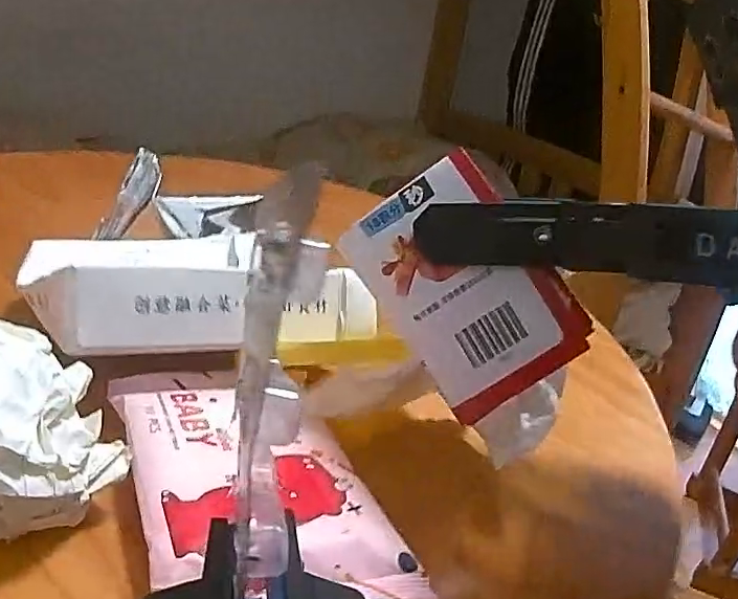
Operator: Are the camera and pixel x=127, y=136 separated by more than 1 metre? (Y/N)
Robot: Y
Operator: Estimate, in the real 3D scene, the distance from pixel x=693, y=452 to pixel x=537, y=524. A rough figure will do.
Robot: 1.9 metres
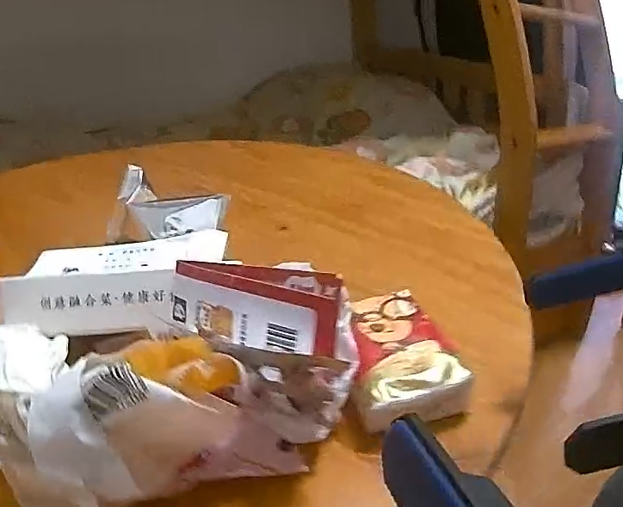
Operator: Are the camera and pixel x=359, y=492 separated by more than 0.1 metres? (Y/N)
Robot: Y
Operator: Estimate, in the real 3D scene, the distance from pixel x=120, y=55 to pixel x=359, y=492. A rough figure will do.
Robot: 2.1 metres
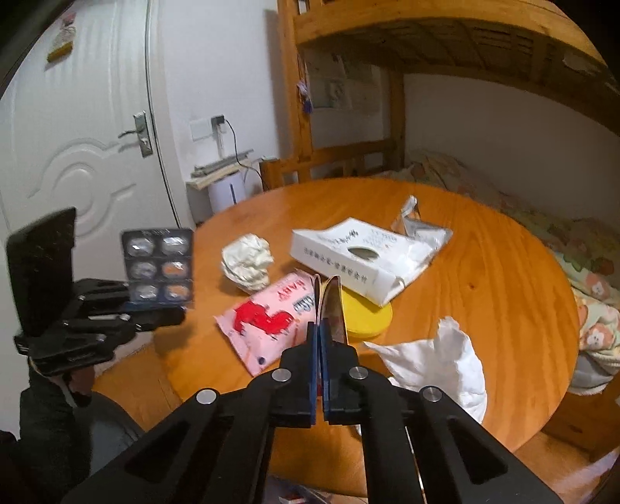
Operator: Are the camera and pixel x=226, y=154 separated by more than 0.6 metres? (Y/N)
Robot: Y
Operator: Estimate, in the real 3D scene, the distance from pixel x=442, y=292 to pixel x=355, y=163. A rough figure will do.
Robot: 1.7 metres
